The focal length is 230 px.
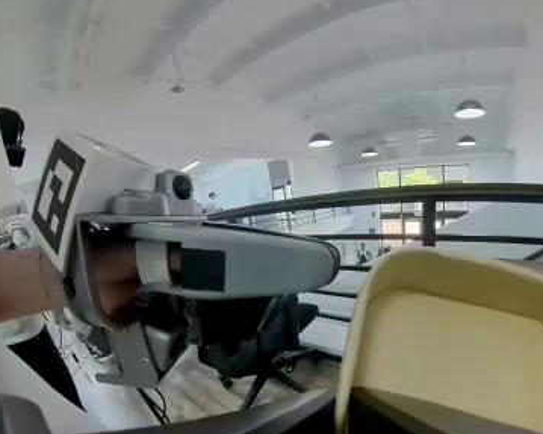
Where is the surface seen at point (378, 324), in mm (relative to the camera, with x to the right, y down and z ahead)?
(62, 64, 116)

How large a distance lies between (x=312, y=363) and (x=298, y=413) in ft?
4.70

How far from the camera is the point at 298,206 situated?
131.8 centimetres

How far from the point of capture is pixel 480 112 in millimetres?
2479

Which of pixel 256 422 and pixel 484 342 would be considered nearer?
pixel 256 422

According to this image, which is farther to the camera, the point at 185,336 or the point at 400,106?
the point at 400,106

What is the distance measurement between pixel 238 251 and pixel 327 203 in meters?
1.11

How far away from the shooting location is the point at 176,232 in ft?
0.42

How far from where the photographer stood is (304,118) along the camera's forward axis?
17.278 ft

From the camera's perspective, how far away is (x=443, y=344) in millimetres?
99

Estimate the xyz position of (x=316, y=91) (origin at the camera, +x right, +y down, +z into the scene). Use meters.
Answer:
(0.742, -2.494, 4.435)

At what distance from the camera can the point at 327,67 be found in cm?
378.2

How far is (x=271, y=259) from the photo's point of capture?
12.3cm

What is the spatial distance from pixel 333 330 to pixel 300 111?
192.18 inches

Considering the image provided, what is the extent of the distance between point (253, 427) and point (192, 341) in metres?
0.14

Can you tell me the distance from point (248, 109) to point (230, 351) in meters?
4.61

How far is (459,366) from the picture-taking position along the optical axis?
0.290ft

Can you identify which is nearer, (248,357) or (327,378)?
(248,357)

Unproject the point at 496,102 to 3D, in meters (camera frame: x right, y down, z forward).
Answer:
(3.968, -2.622, 3.001)

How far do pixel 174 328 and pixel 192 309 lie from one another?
0.074ft

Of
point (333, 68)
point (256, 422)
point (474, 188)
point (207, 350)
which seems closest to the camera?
point (256, 422)

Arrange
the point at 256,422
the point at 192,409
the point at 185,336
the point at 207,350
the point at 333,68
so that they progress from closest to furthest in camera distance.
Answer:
the point at 256,422 < the point at 185,336 < the point at 207,350 < the point at 192,409 < the point at 333,68

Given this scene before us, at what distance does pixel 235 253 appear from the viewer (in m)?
0.12
